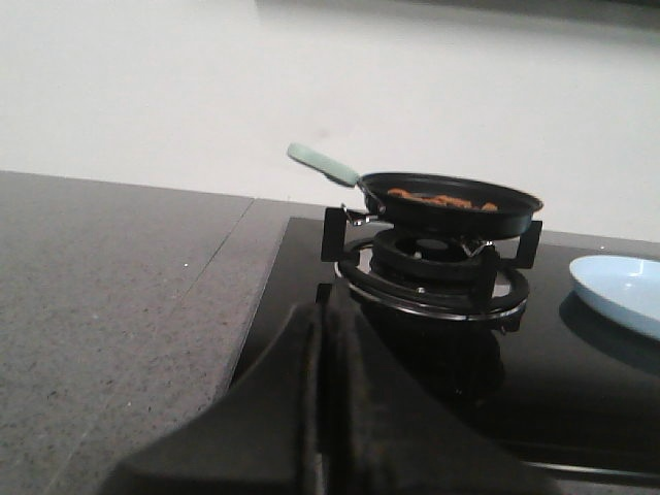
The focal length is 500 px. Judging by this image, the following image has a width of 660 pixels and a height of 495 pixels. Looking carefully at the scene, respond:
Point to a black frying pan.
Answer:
[451, 204]

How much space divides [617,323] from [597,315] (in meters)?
0.018

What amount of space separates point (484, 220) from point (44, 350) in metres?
0.313

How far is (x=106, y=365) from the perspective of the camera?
302mm

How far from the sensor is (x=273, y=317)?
1.229ft

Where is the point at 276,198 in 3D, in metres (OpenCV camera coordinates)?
(-0.080, -0.039, 0.746)

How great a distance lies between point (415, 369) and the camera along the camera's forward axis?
32.3cm

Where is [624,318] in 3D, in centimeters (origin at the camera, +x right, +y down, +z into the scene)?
(23.1, 7.4, 40.1)

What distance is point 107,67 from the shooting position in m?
0.694

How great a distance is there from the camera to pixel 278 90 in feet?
2.300

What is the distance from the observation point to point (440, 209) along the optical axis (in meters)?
0.389

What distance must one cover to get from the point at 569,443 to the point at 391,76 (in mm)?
532

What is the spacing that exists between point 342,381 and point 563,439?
0.770 feet

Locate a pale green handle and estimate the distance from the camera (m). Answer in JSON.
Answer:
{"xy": [321, 165], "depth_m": 0.392}

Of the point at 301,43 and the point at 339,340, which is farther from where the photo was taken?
the point at 301,43

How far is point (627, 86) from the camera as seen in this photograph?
692mm

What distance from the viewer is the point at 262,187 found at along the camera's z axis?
2.431ft

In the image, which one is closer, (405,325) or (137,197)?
(405,325)

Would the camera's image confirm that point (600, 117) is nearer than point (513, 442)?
No
